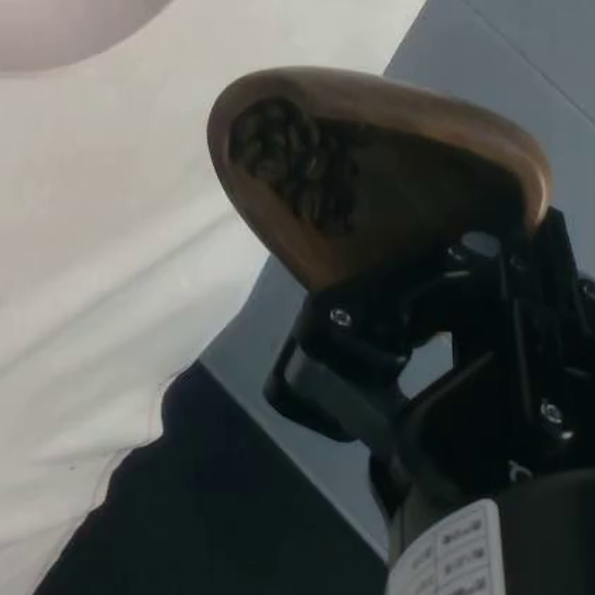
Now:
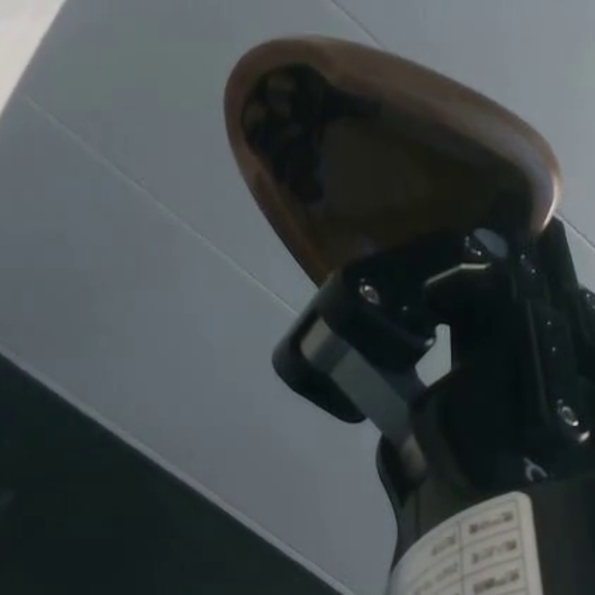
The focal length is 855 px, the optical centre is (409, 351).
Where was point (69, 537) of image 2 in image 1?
out of view
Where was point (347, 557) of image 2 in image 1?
out of view
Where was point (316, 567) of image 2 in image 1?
out of view
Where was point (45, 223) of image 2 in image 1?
hidden
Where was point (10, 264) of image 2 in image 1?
hidden
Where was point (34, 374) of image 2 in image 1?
[322, 487]
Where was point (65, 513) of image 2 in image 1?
out of view
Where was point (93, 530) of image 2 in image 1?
out of view
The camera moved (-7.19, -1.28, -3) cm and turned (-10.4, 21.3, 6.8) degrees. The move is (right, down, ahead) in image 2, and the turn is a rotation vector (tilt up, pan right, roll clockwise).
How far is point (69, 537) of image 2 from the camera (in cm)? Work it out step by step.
Same point in image 1: out of view, so can't triangulate
Estimated depth ≈ 131.5 cm
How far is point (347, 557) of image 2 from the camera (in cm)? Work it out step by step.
Same point in image 1: out of view, so can't triangulate
Estimated depth ≈ 153.6 cm
